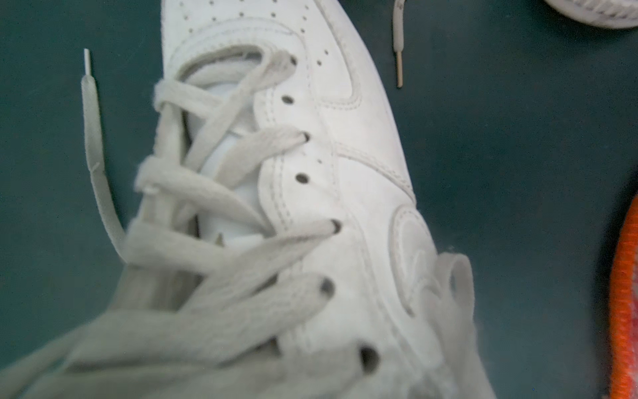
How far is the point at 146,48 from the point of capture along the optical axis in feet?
0.467

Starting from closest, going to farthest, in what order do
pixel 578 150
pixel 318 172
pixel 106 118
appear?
pixel 318 172 < pixel 578 150 < pixel 106 118

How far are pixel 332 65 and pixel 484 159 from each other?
0.308 ft

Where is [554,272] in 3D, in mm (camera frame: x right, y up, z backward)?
(121, -37, -117)

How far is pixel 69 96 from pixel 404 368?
236 mm

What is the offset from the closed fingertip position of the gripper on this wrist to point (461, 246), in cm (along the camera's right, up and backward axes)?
(7.0, 2.6, -2.7)

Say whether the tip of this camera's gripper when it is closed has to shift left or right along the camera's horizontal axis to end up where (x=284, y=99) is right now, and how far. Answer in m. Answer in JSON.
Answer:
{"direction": "left", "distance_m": 0.017}

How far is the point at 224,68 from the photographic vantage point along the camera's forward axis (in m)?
0.075

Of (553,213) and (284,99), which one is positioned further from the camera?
(553,213)

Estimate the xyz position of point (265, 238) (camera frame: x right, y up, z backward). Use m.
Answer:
(-0.016, -0.011, -0.062)

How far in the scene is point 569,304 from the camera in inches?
4.58

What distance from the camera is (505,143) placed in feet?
0.388

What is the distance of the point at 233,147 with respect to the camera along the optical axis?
66 mm

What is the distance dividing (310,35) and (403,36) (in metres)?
0.068

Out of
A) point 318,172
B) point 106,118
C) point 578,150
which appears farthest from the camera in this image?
point 106,118

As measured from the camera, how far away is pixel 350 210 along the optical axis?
6.8 centimetres

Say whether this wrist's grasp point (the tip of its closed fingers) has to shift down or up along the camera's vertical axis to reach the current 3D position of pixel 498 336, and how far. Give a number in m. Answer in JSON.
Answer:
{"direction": "down", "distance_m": 0.020}

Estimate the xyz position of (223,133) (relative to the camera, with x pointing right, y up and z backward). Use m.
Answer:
(-0.030, 0.018, -0.069)

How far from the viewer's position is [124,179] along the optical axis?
146mm

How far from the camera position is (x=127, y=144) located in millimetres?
145

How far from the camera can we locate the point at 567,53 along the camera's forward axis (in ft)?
0.373

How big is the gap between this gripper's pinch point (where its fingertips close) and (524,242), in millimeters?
109

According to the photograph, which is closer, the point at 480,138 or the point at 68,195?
the point at 480,138

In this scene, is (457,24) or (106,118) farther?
(106,118)

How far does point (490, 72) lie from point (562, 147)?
51 millimetres

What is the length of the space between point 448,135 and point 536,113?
4.4 centimetres
